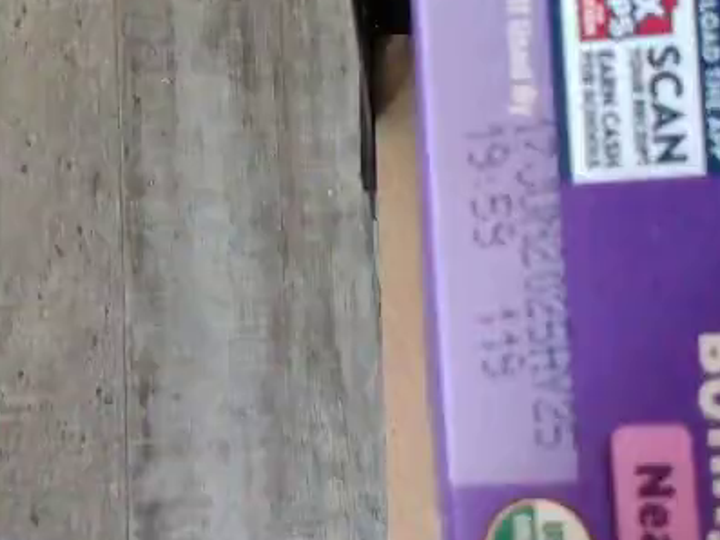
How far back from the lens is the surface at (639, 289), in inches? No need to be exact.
4 in
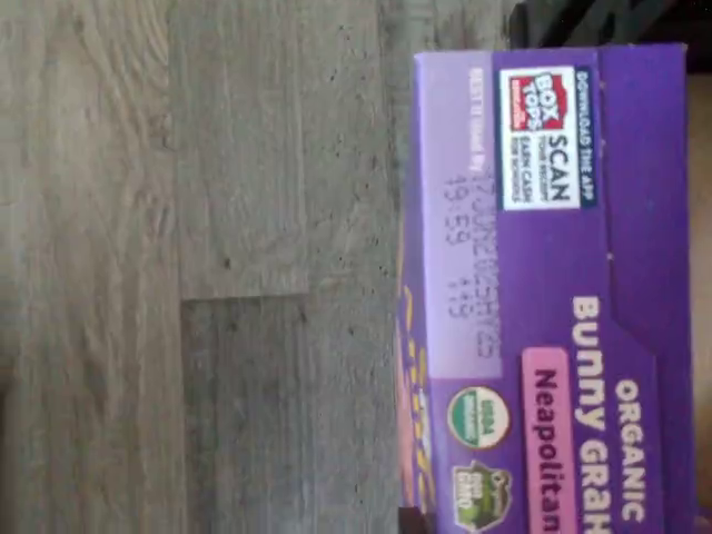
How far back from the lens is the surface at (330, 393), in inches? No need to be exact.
17 in
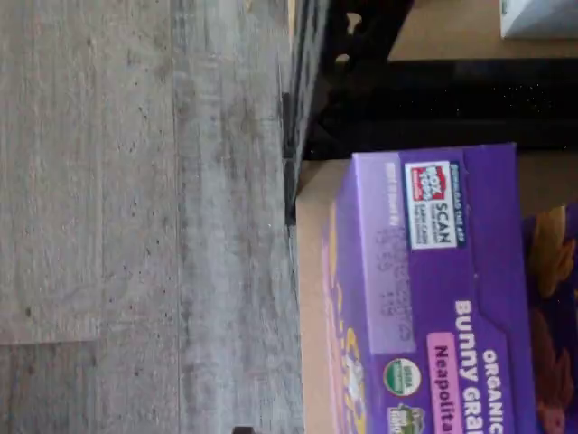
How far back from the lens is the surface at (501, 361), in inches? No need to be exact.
6 in
